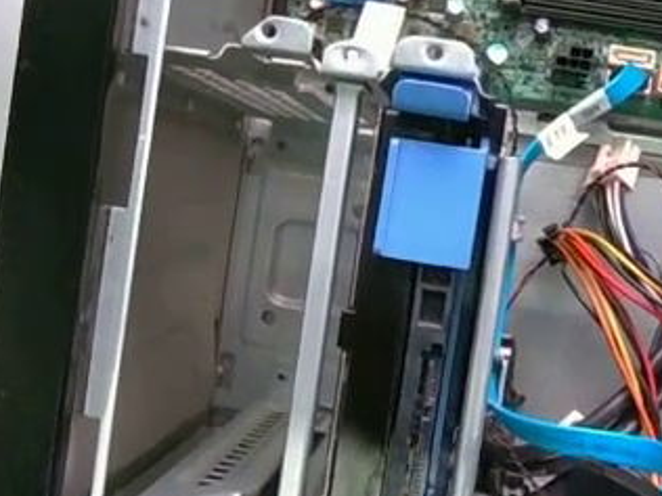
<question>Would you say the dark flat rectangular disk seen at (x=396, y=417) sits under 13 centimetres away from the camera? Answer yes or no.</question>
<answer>no</answer>
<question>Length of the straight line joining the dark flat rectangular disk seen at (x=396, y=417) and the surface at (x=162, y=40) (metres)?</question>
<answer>0.095 metres</answer>
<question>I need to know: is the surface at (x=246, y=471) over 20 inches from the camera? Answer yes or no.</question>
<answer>no</answer>
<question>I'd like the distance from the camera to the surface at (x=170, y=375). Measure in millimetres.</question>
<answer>280 millimetres</answer>
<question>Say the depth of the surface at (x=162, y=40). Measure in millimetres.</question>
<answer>177 millimetres</answer>
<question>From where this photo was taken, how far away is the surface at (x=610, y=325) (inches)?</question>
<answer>10.2 inches</answer>
